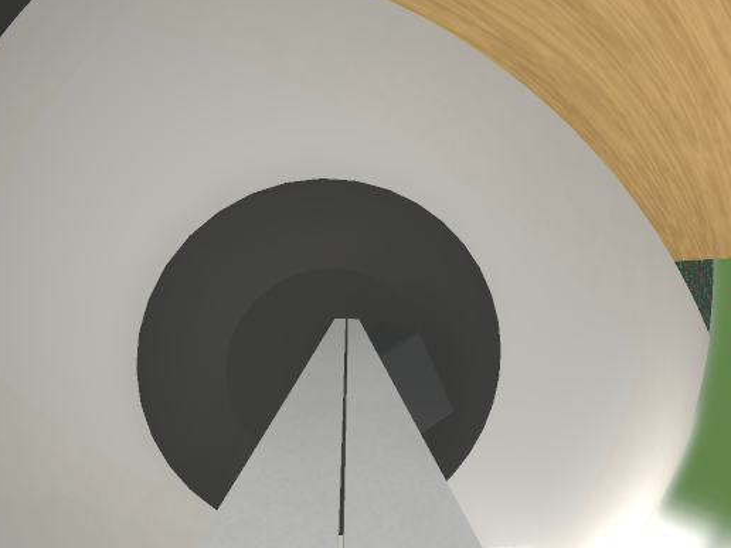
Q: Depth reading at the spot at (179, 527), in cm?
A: 13.2
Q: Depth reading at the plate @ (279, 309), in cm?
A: 15.8
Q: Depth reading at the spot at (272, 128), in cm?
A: 16.5
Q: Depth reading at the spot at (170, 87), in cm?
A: 14.5
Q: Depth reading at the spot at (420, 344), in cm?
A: 13.2
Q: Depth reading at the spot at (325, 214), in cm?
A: 15.7
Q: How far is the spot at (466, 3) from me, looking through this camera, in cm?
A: 33.9
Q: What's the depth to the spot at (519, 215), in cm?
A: 21.9
